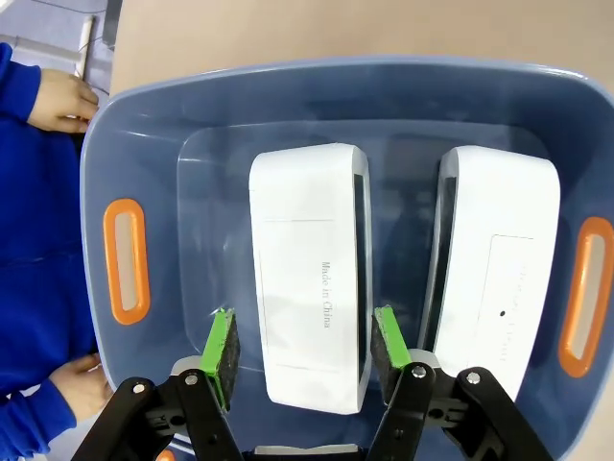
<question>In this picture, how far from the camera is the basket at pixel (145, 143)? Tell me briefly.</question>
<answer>20.9 cm.</answer>
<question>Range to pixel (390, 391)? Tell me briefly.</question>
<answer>Roughly 11.3 cm from the viewpoint.</answer>
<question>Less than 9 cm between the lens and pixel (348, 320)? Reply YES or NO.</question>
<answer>NO</answer>
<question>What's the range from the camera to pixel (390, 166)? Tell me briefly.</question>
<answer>Approximately 20.9 cm.</answer>
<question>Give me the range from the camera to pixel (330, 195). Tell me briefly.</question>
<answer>Depth: 15.4 cm.</answer>
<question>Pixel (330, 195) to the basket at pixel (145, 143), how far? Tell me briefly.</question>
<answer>Roughly 14.2 cm in a straight line.</answer>
